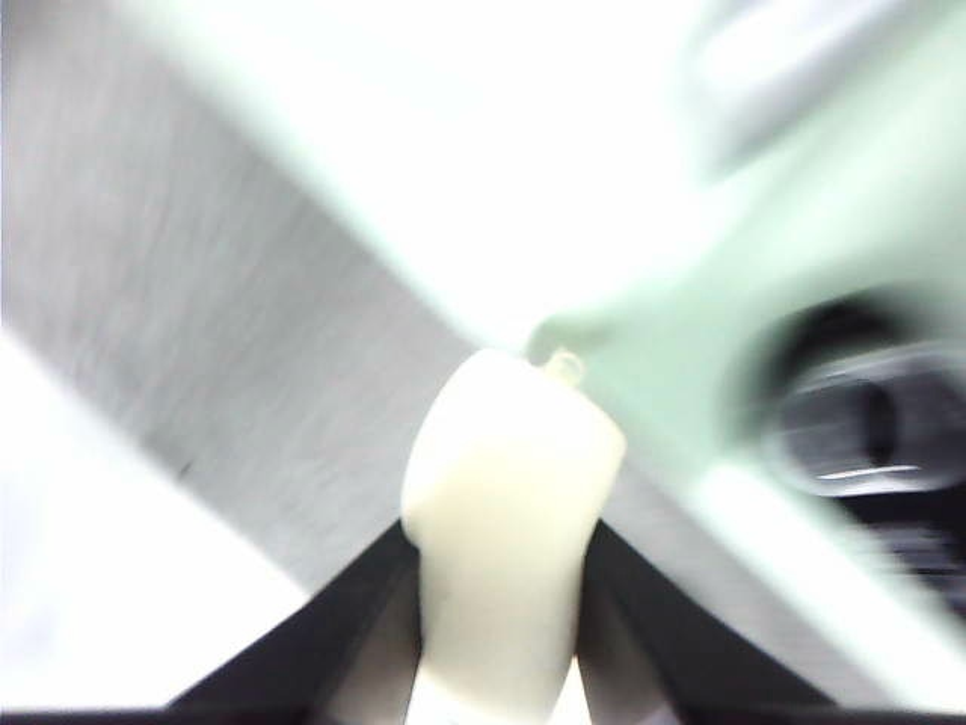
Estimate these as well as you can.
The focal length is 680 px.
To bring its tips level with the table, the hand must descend 4 inches.
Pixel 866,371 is 3 inches above the table.
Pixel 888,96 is 2 inches above the table.
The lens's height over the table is 9 inches.
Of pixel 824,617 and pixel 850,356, pixel 850,356 is higher.
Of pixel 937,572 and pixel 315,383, pixel 315,383 is lower.
